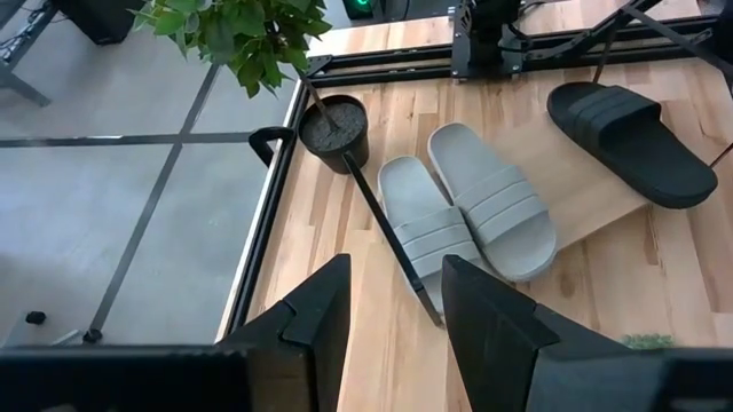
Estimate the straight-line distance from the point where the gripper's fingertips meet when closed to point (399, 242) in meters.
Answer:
0.375

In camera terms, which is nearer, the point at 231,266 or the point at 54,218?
the point at 231,266

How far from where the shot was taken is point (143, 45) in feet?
9.589

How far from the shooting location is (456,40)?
742 mm

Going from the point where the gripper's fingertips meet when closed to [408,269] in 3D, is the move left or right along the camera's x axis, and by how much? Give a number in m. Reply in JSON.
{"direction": "right", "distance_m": 0.038}

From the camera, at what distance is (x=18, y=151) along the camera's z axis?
2616 mm

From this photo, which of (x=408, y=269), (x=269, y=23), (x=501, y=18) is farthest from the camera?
(x=501, y=18)

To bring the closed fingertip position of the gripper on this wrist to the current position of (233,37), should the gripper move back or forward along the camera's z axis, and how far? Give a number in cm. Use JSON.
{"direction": "forward", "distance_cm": 24.6}

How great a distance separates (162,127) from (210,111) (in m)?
0.345

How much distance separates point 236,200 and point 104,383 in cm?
199.0

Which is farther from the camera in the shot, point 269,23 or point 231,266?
point 231,266

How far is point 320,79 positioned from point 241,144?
144.5cm

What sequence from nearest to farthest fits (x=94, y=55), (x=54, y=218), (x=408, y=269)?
1. (x=408, y=269)
2. (x=54, y=218)
3. (x=94, y=55)

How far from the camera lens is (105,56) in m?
2.971

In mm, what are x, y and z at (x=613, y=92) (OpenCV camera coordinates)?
(342, -164, 514)

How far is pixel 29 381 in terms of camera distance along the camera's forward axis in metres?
0.035

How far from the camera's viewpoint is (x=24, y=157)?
2.570m

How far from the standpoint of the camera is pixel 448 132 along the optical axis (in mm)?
569

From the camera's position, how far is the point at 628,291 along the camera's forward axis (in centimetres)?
48.3

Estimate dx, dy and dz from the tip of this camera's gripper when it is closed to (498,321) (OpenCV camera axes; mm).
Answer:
(14, 2, -40)

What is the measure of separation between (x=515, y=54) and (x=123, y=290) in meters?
1.990

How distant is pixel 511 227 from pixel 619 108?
22.3 cm

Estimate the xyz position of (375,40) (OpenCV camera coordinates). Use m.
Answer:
(0.014, -0.383, 0.840)

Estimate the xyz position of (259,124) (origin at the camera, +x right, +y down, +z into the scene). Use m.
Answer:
(-0.634, -0.492, 2.143)

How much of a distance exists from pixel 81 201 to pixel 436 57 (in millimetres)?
2377

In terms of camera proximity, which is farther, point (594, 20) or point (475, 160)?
point (594, 20)

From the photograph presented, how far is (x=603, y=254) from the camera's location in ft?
1.677
